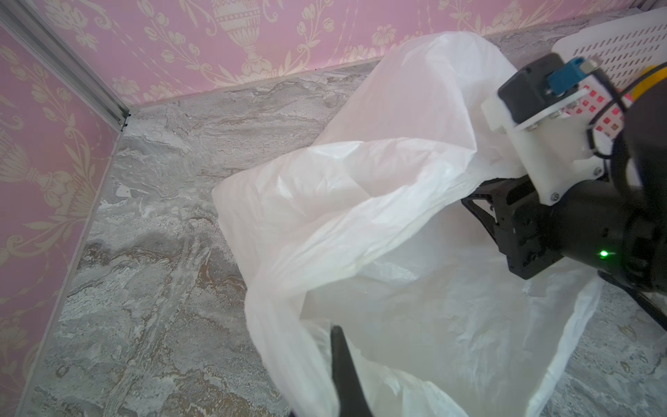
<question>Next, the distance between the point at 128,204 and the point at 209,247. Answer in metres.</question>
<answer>The point at 209,247 lies at a distance from the point at 128,204 of about 0.172 metres.</answer>
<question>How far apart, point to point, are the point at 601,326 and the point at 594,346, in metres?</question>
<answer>The real-world distance between the point at 601,326 and the point at 594,346 is approximately 0.023 metres.</answer>
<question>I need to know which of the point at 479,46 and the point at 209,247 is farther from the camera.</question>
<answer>Comparing how far the point at 479,46 and the point at 209,247 are from the camera, the farther is the point at 209,247.</answer>
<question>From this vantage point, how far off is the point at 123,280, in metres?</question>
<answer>In this image, the depth of the point at 123,280 is roughly 0.319 metres.</answer>
